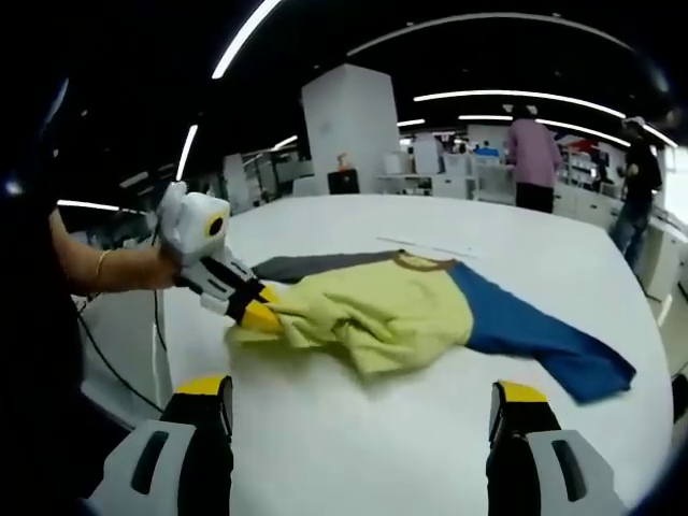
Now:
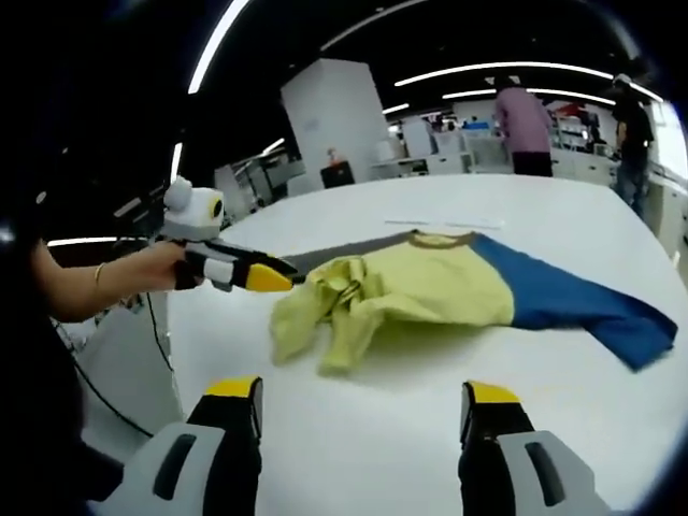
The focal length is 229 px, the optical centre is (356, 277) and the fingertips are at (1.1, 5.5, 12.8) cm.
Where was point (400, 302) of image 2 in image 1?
[375, 317]
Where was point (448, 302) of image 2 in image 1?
[417, 321]
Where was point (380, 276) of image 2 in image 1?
[362, 290]
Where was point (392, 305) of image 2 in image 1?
[368, 319]
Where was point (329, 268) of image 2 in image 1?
[318, 276]
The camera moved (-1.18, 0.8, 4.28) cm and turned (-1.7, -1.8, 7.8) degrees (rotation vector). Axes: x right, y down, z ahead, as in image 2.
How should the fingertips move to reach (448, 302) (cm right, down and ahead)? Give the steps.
In image 1: (417, 321)
Lens distortion: too large to triangulate
Depth by eye ~ 21.2 cm
Right of the camera ~ 9.1 cm
Down from the camera ~ 2.5 cm
Offset = (right, down, depth) - fingertips = (9.1, 2.5, 21.2) - (1.1, 5.5, 12.8) = (8.0, -3.0, 8.4) cm
Between the fingers? no
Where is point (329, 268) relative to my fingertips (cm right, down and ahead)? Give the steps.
In image 1: (318, 276)
Lens distortion: small
With the camera's turn undone = (318, 276) rotated by (1.7, 1.8, -7.8) degrees = (325, 274)
Disparity in y = 274 - 268 = 6 px, too small to triangulate
Depth by eye ~ 28.7 cm
Right of the camera = (x - centre x) * depth / focal length = (329 - 356) * 28.7 / 229 = -3.4 cm
Down from the camera = (y - centre y) * depth / focal length = (268 - 277) * 28.7 / 229 = -1.1 cm
Offset = (right, down, depth) - fingertips = (-3.4, -1.1, 28.7) - (1.1, 5.5, 12.8) = (-4.5, -6.6, 15.9) cm
Between the fingers? no
